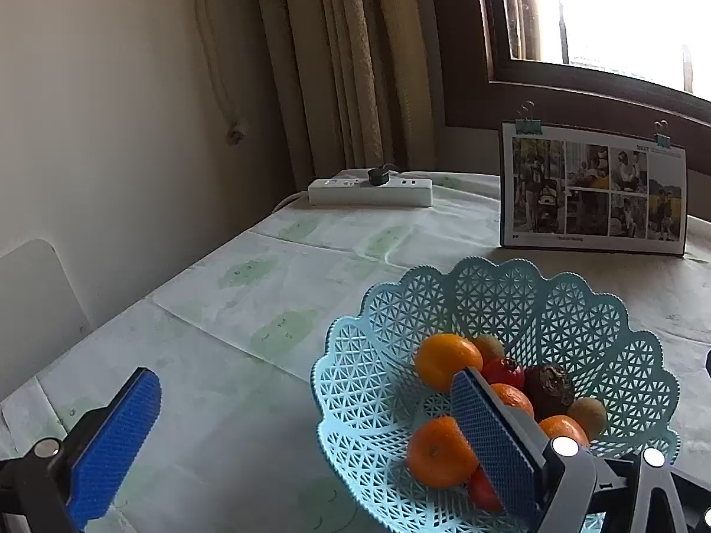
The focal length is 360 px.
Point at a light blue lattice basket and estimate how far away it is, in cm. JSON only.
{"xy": [370, 393], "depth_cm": 20.9}
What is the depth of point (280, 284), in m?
0.368
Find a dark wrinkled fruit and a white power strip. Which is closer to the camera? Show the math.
Dark wrinkled fruit: pixel (550, 390), depth ≈ 17.1 cm
White power strip: pixel (343, 190), depth ≈ 52.5 cm
Compare the depths: 17.1 < 52.5
Closer to the camera: dark wrinkled fruit
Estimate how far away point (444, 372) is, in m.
0.202
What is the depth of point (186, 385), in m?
0.259
